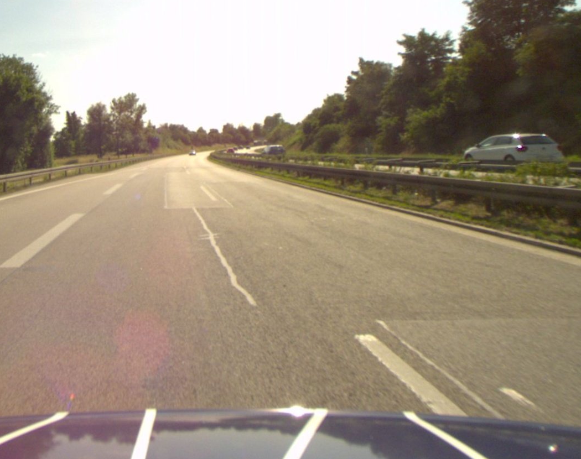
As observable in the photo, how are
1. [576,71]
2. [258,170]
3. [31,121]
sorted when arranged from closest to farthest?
[258,170], [576,71], [31,121]

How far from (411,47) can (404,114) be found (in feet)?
32.8

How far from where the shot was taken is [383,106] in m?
64.3

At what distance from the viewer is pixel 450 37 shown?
61.5 meters

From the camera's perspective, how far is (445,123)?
48.6 metres

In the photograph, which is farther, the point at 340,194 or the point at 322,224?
the point at 340,194

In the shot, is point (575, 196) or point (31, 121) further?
point (31, 121)

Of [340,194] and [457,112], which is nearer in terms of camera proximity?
[340,194]

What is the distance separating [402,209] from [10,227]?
362 inches

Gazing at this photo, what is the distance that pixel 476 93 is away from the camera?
4398cm

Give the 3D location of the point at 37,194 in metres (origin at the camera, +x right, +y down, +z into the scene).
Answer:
(-10.06, -1.22, 18.41)

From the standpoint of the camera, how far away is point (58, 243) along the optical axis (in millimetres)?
8685

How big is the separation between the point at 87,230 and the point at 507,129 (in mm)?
38547

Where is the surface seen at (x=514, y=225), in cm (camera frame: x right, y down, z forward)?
(368, -15, 1030)

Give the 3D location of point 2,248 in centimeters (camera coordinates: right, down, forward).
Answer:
(-505, 42, 806)

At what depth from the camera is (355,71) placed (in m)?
82.7

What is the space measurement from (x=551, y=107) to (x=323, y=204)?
92.5ft

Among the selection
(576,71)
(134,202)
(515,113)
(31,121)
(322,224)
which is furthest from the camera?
(31,121)

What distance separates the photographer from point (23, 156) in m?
52.9

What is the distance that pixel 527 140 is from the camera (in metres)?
38.7

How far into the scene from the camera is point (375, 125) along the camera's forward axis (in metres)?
63.3

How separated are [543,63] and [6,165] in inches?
1891

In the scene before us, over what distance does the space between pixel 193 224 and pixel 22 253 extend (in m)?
4.13
